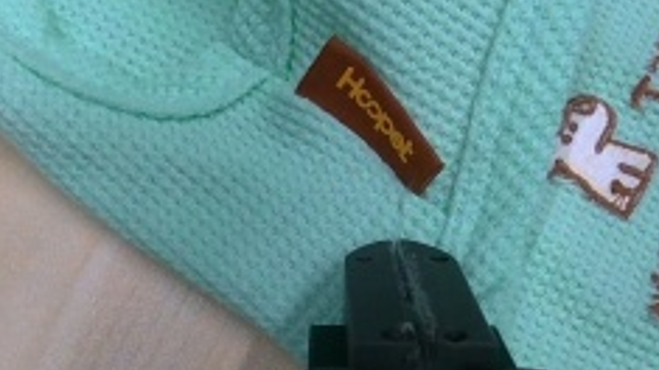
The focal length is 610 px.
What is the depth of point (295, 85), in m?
0.101
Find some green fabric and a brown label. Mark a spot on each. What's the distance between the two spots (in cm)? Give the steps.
Green fabric: pixel (121, 35), depth: about 10.4 cm
Brown label: pixel (343, 85), depth: about 9.9 cm
Offset across the image: about 3.9 cm
Depth offset = 10.4 - 9.9 = 0.5 cm
Total distance = sqrt(offset across the image^2 + depth offset^2) = sqrt(3.9^2 + 0.5^2) = 3.9 cm
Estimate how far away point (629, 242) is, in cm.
11.4
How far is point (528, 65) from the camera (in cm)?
9.8
